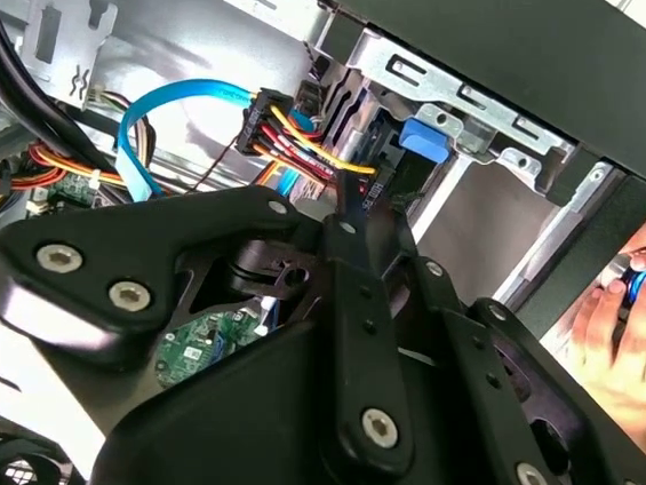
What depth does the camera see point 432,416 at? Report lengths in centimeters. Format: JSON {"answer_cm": 8.1}
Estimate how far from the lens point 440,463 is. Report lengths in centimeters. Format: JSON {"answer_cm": 7.2}
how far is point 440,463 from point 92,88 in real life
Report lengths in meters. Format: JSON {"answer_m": 0.264}
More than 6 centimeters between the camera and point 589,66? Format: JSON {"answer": true}
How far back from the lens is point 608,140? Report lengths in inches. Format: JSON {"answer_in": 5.7}
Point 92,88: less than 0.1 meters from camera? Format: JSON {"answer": false}
